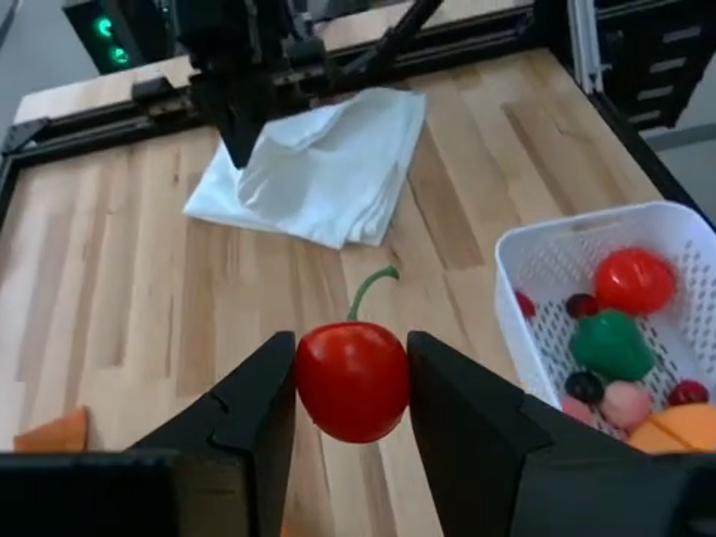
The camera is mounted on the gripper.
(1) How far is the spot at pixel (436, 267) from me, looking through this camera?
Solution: 47.1 centimeters
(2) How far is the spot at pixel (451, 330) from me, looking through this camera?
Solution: 43.2 centimeters
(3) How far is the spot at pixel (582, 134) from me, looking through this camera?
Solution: 55.0 centimeters
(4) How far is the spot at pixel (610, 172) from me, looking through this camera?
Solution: 51.5 centimeters
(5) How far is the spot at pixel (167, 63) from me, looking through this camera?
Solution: 73.4 centimeters
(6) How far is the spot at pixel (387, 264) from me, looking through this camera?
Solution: 47.7 centimeters
